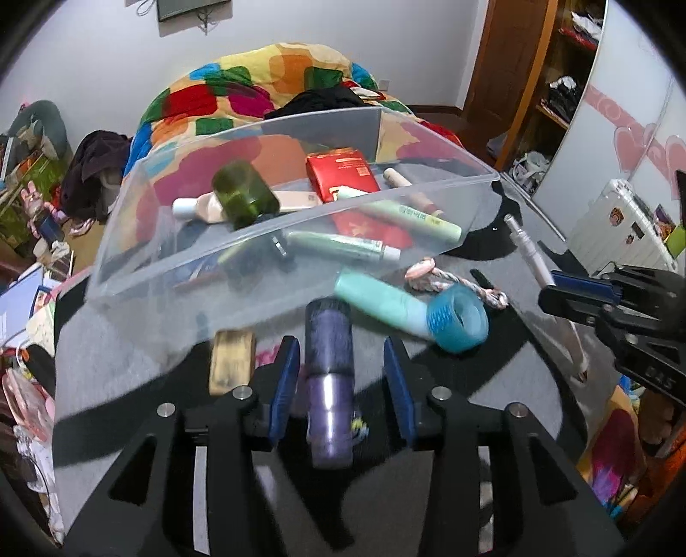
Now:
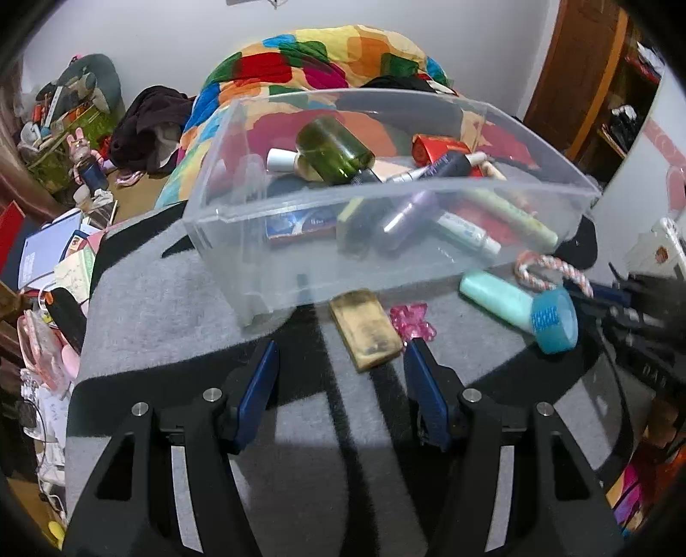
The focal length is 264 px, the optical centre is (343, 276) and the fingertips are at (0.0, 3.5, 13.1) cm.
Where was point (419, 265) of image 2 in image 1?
[311, 287]
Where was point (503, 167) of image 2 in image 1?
[410, 168]
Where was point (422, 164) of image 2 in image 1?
[315, 186]
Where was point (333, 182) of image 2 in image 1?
[237, 219]
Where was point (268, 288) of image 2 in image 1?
[175, 330]
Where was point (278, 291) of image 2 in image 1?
[183, 332]
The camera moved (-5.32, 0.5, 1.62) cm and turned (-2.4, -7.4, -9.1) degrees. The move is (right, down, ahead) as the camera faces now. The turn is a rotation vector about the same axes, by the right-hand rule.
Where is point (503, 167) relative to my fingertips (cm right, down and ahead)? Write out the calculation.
In image 1: (410, 168)
Lens distortion: too large to triangulate
Depth by eye ≈ 21.9 cm
Right of the camera ≈ 16.6 cm
Down from the camera ≈ -11.3 cm
Offset = (right, down, depth) - fingertips = (16.6, -11.3, 21.9) - (0.0, 3.5, 13.1) = (16.6, -14.8, 8.8) cm
Between the fingers? no
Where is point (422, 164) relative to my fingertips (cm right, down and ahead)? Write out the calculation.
In image 1: (315, 186)
Lens distortion: too large to triangulate
Depth by eye ≈ 22.1 cm
Right of the camera ≈ 7.3 cm
Down from the camera ≈ -10.4 cm
Offset = (right, down, depth) - fingertips = (7.3, -10.4, 22.1) - (0.0, 3.5, 13.1) = (7.3, -13.9, 9.0) cm
Between the fingers? no
